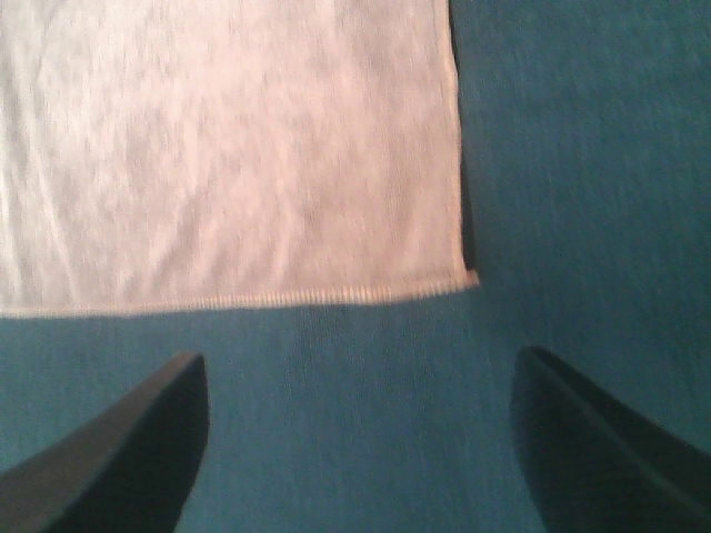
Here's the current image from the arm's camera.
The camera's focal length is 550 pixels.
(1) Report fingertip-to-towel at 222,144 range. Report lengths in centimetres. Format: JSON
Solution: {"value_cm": 18.1}
